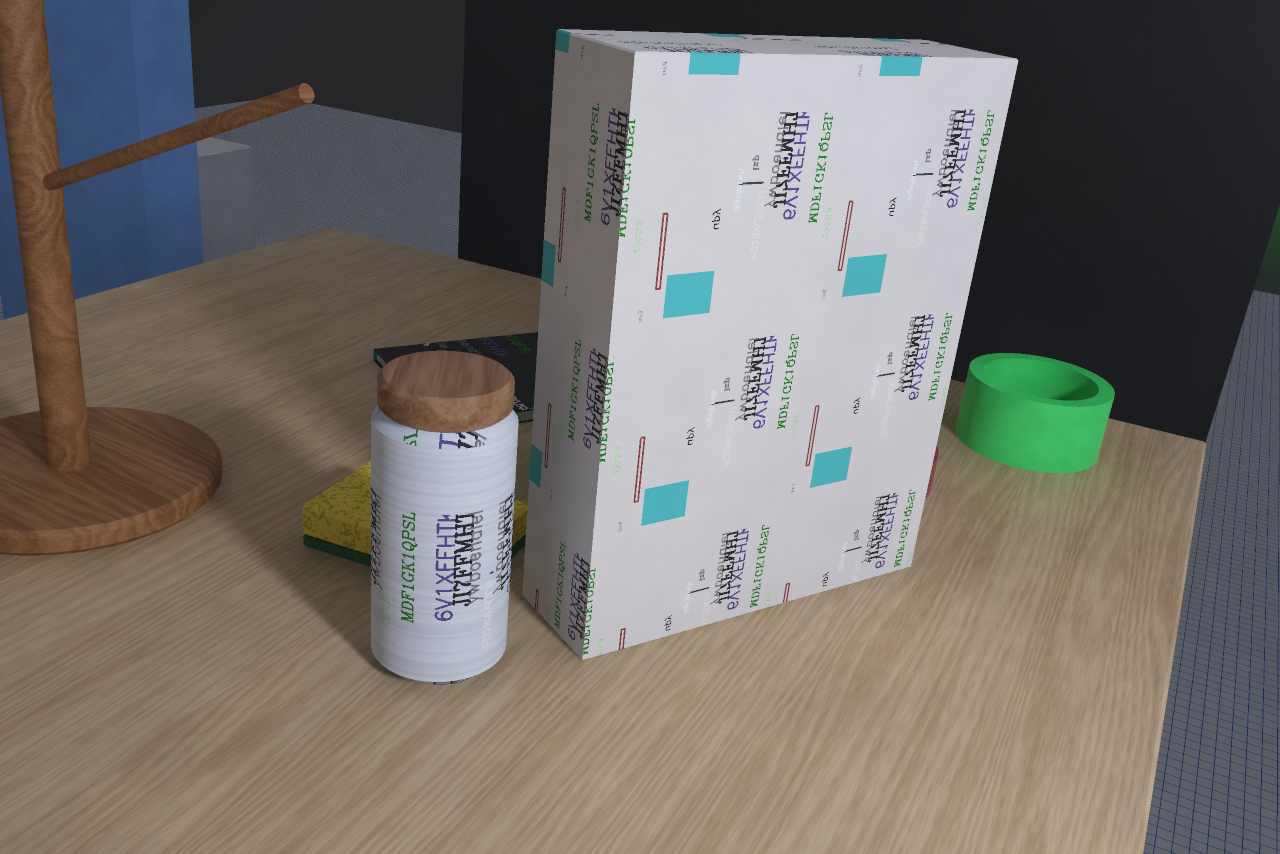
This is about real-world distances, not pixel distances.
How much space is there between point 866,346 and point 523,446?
264 mm

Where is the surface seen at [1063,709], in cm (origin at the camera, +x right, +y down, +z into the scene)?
(19.5, 13.0, 55.2)

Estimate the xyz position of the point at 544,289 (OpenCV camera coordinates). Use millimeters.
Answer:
(-42, -61, 529)

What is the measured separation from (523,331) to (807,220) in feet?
1.509

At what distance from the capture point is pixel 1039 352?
1.138 meters

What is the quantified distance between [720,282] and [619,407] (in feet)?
0.223

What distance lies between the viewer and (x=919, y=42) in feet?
1.896

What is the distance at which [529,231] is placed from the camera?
1350mm

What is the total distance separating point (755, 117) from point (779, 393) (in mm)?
131

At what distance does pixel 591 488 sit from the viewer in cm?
51.9

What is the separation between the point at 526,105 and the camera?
4.261 feet

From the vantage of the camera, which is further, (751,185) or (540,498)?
(540,498)

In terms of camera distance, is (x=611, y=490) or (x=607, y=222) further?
(x=611, y=490)

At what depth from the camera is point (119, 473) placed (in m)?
0.645

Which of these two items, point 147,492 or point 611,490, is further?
point 147,492

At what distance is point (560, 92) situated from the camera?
492 mm

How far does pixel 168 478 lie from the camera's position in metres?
0.645
